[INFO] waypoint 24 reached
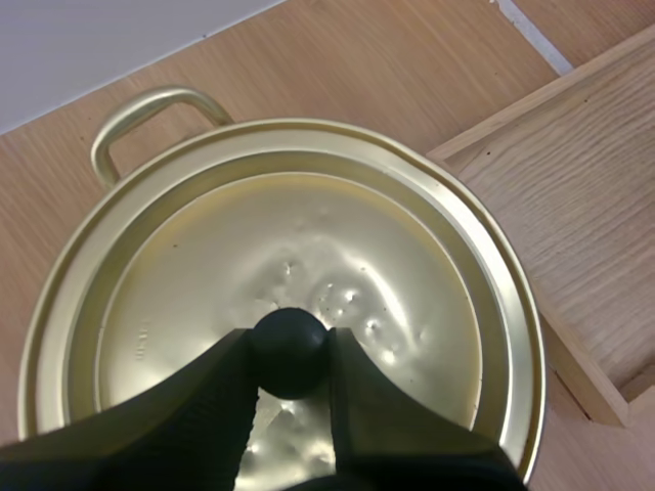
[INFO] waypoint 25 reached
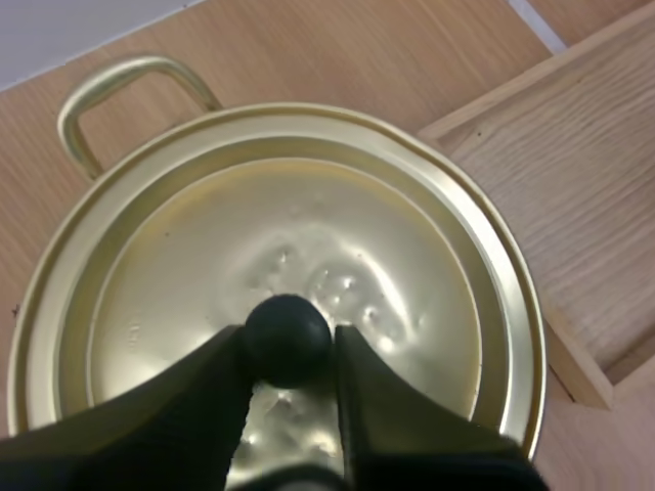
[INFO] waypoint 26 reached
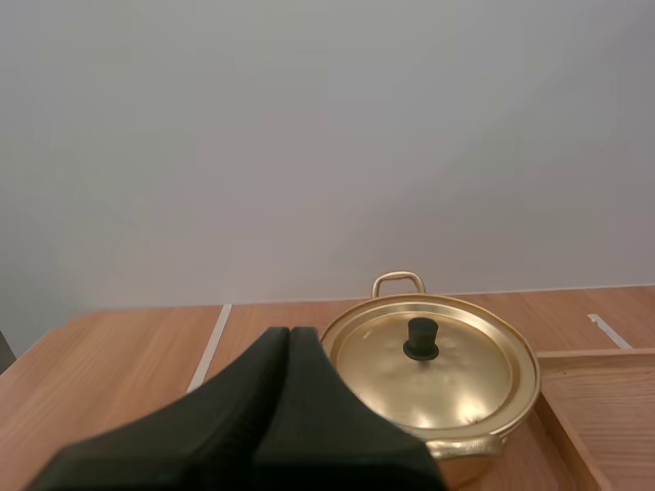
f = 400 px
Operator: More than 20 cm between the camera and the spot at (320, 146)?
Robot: Yep
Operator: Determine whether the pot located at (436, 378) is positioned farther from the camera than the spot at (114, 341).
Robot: Nope
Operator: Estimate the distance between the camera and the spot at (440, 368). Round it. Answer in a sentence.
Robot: The camera is 29 cm from the spot at (440, 368).
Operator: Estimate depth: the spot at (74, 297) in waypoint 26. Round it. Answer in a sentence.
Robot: I'd say 53 cm.
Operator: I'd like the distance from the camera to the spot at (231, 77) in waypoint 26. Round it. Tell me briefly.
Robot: Depth: 41 cm.
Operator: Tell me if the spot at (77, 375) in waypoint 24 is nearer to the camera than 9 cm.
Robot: Nope
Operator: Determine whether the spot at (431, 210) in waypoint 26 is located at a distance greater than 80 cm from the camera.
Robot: Nope
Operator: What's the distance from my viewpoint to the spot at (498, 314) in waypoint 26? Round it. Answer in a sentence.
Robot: It's about 48 cm away.
